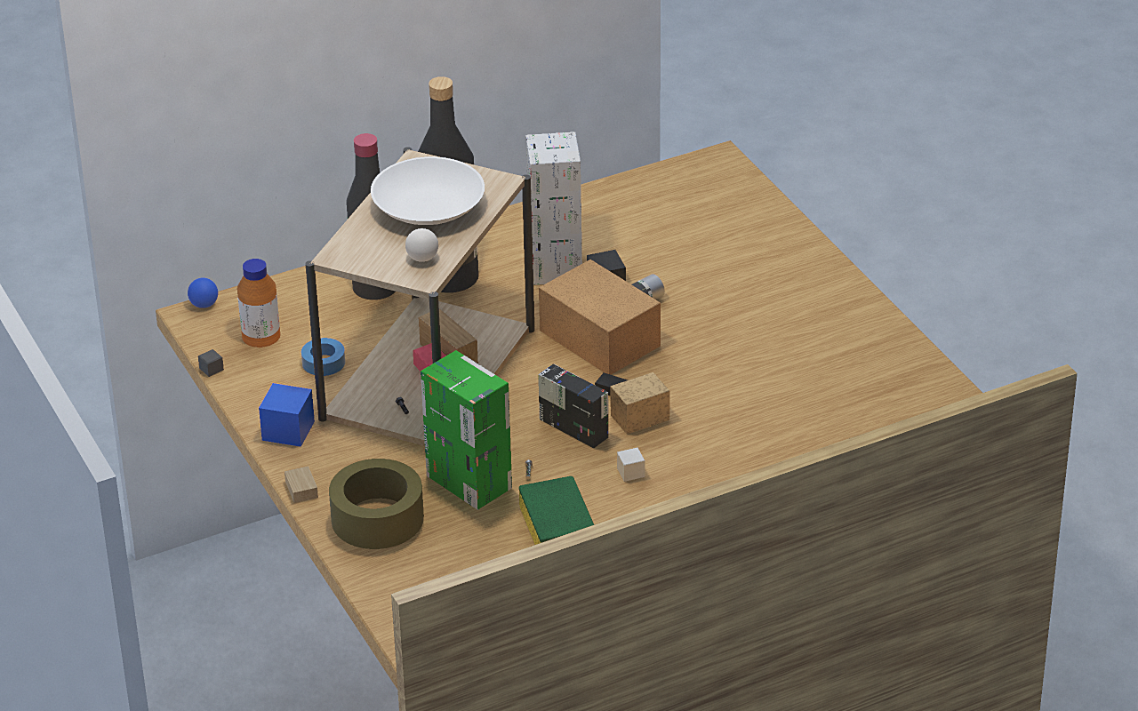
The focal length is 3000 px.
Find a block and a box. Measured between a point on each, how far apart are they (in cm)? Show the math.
Block: at (286, 414), depth ~ 366.6 cm
Box: at (467, 429), depth ~ 352.6 cm
Difference across the image ~ 22.6 cm
Depth difference = 366.6 - 352.6 = 14.0 cm
Distance = sqrt(difference across the image**2 + depth difference**2) = sqrt(22.6**2 + 14.0**2) = 26.6 cm
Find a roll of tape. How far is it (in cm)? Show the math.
Pixel: (376, 521)
Opposite edges: (329, 506), (423, 501)
Apparent span = sqrt((423 - 329)**2 + (506 - 501)**2) = 94 px
Actual span ~ 11.0 cm
Distance = focal length * actual span / apparent span = 3000 * 11.0 / 94 = 351.1 cm
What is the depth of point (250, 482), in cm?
447.4
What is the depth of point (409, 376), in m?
3.79
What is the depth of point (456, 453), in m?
3.57
